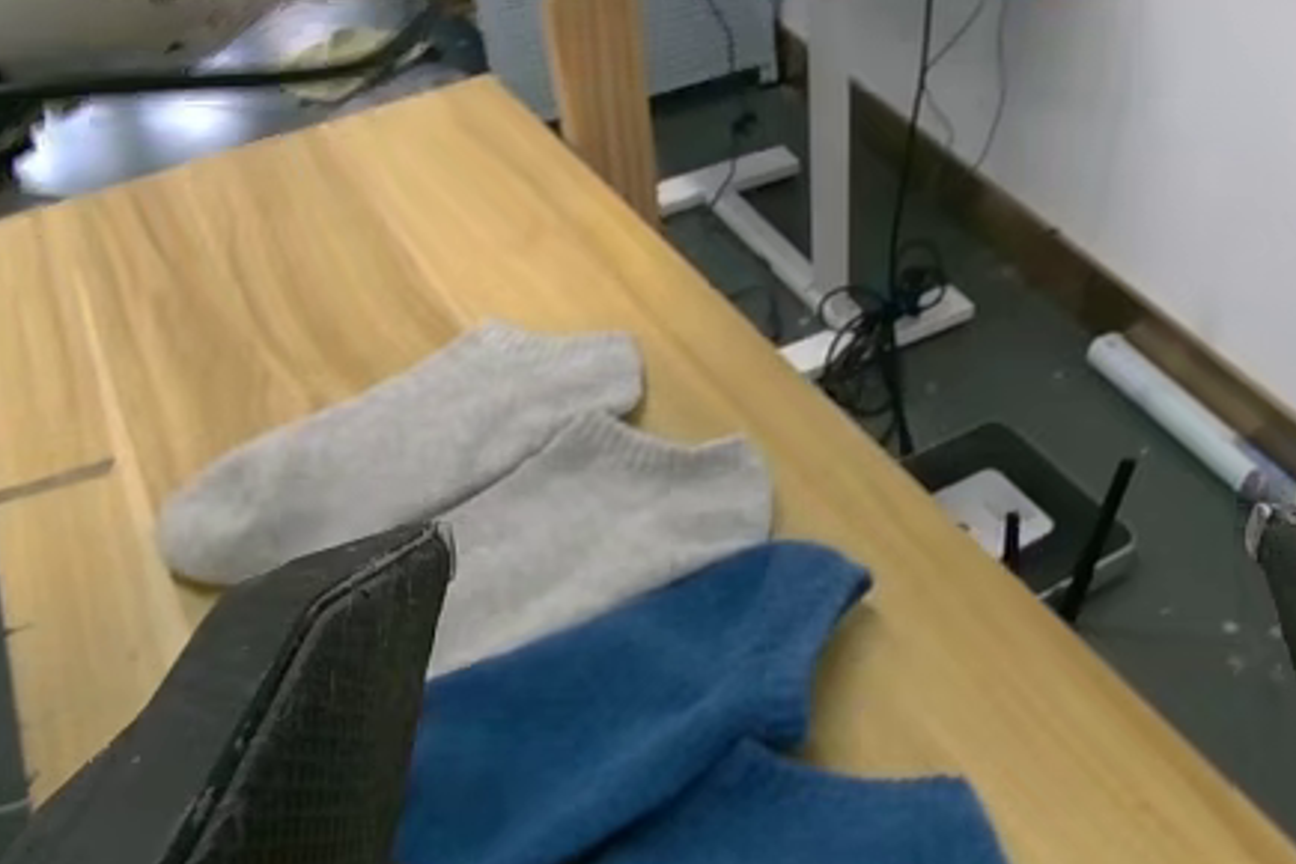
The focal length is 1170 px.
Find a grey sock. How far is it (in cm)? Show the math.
Pixel: (442, 430)
Edges: (172, 565), (624, 337)
Size in the image = sqrt((624 - 172)^2 + (565 - 337)^2) = 506 px
Real size: about 19.4 cm
Depth = focal length * real size / size in the image = 1170 * 19.4 / 506 = 44.9 cm
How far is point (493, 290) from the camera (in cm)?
55.1
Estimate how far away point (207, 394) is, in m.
0.51
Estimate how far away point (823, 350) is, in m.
1.35
